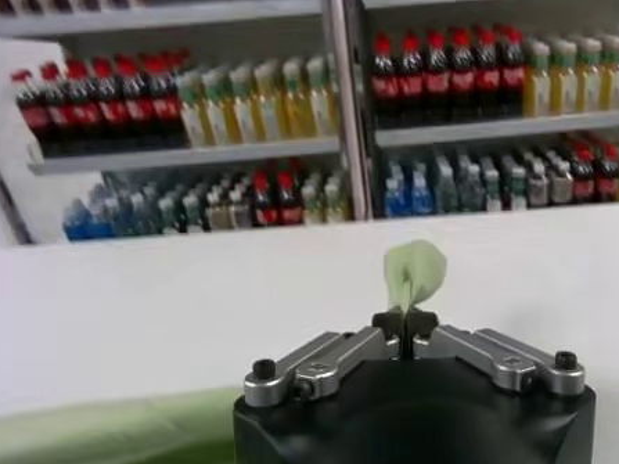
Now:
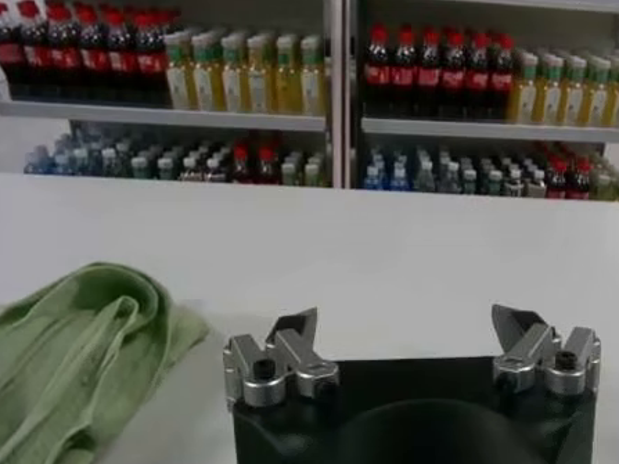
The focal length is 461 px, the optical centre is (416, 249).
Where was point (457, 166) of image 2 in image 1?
[478, 169]
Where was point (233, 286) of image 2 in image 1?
[243, 354]
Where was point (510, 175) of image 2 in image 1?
[533, 170]
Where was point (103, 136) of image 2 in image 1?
[130, 182]
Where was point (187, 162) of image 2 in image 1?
[211, 198]
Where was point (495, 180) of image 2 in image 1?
[518, 178]
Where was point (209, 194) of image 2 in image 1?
[221, 246]
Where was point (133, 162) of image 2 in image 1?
[161, 205]
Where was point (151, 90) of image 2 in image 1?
[169, 133]
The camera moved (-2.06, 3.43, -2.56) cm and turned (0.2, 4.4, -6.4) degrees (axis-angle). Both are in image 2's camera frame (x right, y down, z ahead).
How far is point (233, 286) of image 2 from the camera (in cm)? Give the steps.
In image 1: (243, 354)
Lens distortion: small
Corrected for the turn = (243, 354) rotated by (-0.2, -4.4, 6.4) degrees = (190, 337)
Disparity in y = 337 - 286 = 51 px
Pixels from centre = 337 - 249 = 88 px
Depth = (focal length * move down - pixels from centre * move ahead) / disparity = (461 * 3.43 - 88 * (-2.56)) / 51 = (1581.23 - (-225.28)) / 51 = 1806.51 / 51 = 35.4 cm
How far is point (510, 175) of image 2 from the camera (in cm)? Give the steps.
In image 1: (533, 170)
Lens distortion: small
Corrected for the turn = (533, 170) rotated by (-0.2, -4.4, 6.4) degrees = (504, 184)
Disparity in y = 184 - 175 = 9 px, too small to triangulate
Depth by eye ~ 142.0 cm
